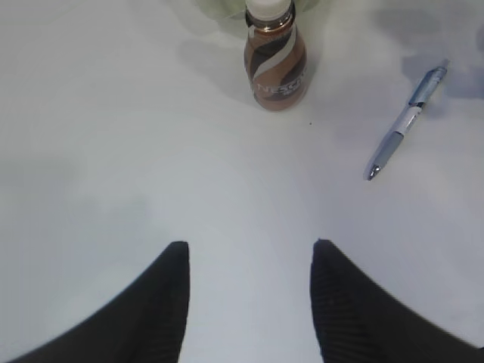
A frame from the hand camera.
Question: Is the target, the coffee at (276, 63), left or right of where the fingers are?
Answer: right

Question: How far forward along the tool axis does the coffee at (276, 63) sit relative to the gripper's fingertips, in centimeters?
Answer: 22.0 centimeters

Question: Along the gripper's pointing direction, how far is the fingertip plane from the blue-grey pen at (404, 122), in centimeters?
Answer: 26.6 centimeters

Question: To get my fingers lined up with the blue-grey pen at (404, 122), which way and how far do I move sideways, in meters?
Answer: 0.158 meters to the right

